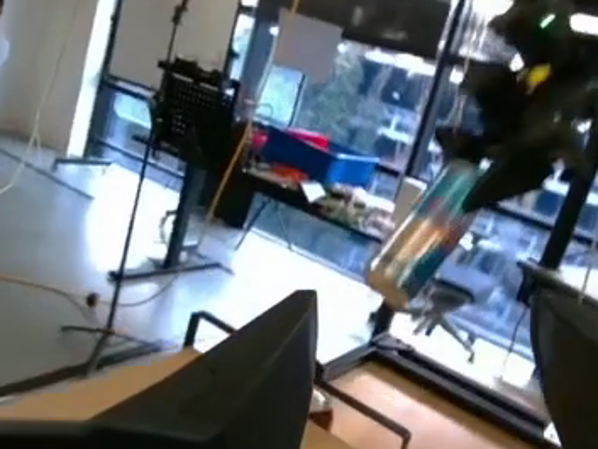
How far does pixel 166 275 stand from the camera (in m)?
3.277

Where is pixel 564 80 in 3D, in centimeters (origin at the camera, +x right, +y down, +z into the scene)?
(25.6, -13.9, 49.6)

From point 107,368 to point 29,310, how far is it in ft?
1.797

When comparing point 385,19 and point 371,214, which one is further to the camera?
point 385,19

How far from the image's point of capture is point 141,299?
9.549ft

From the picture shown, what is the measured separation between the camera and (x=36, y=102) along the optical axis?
469.0cm

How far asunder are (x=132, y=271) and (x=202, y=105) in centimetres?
109.1

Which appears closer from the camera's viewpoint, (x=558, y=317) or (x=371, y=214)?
(x=558, y=317)

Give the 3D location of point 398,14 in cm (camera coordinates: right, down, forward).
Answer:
(68.1, -142.8, 364.0)

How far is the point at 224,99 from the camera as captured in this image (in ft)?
8.391

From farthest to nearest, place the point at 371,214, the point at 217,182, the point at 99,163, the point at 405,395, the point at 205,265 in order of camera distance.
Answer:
the point at 99,163
the point at 205,265
the point at 217,182
the point at 371,214
the point at 405,395

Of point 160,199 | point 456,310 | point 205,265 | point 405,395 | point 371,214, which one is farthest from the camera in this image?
point 160,199

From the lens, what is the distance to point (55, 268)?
3.002 metres

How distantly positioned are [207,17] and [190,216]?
128.1 centimetres

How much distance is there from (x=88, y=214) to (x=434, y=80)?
2490 mm

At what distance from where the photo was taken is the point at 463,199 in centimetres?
47.7

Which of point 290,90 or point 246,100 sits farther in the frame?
point 290,90

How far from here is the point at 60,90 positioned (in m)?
4.743

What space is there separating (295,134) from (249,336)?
273.9 cm

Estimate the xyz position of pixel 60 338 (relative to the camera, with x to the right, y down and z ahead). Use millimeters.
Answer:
(-962, 462, 2384)

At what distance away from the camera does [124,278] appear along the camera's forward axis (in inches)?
120.94

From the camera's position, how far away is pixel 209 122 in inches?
102.34

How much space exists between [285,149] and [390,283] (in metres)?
2.358
